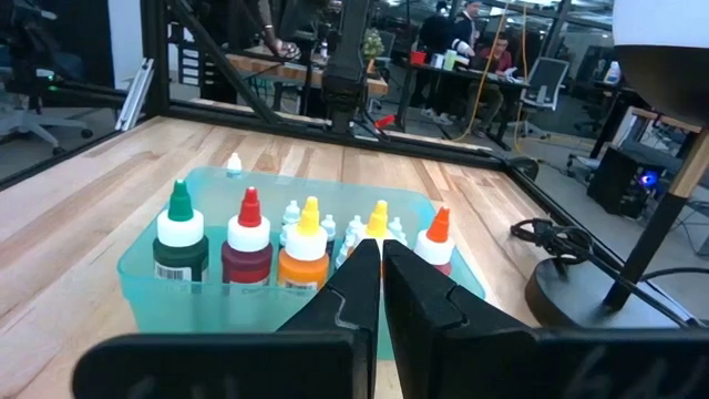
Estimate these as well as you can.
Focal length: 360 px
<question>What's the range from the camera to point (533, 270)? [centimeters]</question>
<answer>About 42.7 cm from the camera.</answer>
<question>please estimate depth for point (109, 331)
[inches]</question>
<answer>I'd say 10.2 in.</answer>
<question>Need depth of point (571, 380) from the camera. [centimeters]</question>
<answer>3.6 cm.</answer>
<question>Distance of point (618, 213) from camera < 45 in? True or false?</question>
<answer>False</answer>
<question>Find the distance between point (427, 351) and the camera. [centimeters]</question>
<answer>I'd say 6.8 cm.</answer>
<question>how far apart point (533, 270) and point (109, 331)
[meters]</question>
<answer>It's about 0.427 m.</answer>
